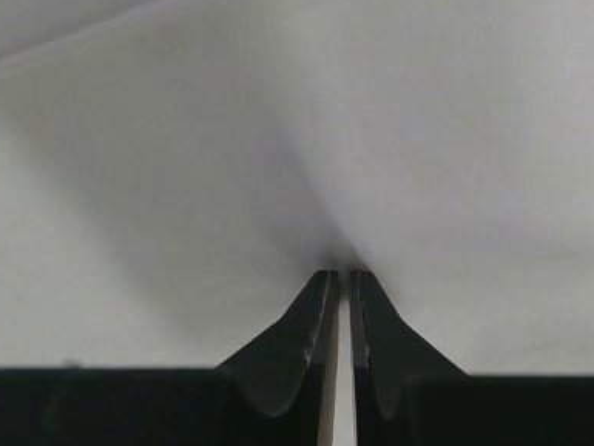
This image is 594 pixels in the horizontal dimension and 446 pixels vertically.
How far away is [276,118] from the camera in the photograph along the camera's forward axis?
13.5cm

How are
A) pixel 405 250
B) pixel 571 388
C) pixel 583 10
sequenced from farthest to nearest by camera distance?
pixel 405 250, pixel 583 10, pixel 571 388

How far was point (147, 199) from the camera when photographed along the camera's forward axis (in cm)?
14.4

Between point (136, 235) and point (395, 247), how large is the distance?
0.206 feet

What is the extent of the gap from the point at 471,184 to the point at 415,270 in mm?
27

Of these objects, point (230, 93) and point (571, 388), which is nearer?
point (571, 388)

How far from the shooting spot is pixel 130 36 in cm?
12.7

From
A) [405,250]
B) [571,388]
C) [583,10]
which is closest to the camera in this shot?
[571,388]

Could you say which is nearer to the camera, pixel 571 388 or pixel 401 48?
pixel 571 388

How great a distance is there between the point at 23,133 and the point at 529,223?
0.120 meters

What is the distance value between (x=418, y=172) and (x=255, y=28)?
0.160 feet

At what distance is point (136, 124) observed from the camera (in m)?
0.136

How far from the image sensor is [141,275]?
153 mm

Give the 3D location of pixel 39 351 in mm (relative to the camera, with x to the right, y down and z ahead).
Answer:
(-67, 33, 164)

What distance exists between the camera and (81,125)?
0.136m

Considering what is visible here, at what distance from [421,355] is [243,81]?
72 mm

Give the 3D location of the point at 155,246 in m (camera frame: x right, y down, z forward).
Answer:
(-0.034, 0.006, 0.150)

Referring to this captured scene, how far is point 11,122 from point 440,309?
0.367 feet

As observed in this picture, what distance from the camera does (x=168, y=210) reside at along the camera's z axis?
14.5 cm

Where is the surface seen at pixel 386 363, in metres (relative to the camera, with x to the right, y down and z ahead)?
(0.013, 0.020, 0.088)

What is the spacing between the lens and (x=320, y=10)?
12.4 centimetres

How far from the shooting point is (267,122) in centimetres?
13.5

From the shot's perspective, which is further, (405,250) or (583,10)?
(405,250)
